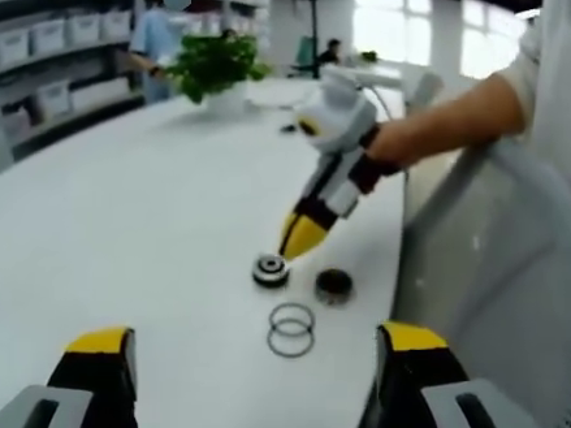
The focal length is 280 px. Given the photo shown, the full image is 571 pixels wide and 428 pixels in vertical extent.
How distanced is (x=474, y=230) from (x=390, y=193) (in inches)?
9.31

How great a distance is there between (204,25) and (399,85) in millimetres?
2528

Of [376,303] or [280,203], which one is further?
[280,203]

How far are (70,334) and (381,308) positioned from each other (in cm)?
34.1

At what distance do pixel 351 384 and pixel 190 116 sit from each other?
39.33 inches

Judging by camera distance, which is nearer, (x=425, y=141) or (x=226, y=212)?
(x=425, y=141)

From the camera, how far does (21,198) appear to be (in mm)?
438

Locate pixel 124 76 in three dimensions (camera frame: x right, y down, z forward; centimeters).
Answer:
(-165.1, -144.8, 226.4)

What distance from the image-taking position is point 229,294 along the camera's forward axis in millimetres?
290

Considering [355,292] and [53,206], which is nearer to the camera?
[355,292]

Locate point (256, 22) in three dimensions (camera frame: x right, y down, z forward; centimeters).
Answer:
(-37.8, -315.7, 376.8)

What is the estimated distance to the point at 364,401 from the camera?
0.19 metres

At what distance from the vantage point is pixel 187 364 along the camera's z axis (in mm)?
214

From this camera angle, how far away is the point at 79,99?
1765 millimetres

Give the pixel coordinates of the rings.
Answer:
(292, 328)

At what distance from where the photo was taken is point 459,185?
0.32 metres

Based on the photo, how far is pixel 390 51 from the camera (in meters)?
4.09

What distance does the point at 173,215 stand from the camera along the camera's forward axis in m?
0.41
